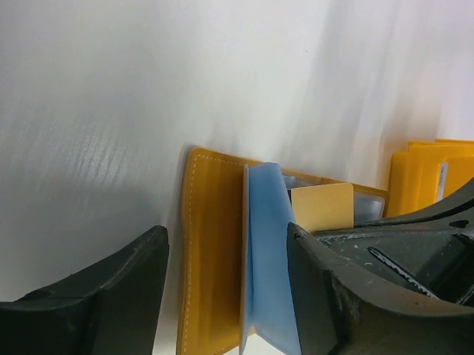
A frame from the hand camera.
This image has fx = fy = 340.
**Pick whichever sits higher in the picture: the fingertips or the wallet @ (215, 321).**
the fingertips

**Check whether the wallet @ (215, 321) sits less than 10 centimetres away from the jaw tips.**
yep

